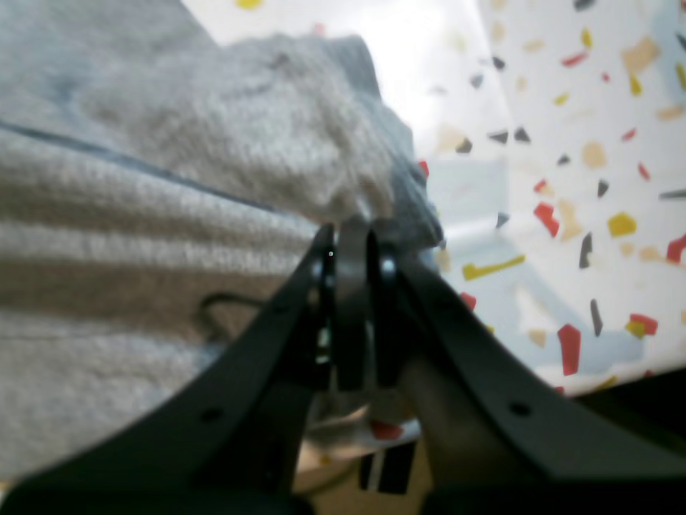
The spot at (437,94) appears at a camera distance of 7.8 inches.
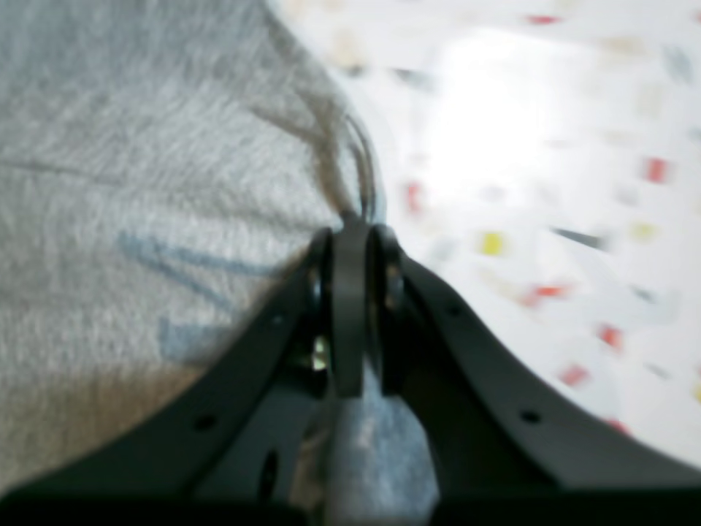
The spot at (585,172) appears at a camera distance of 5.7 inches.
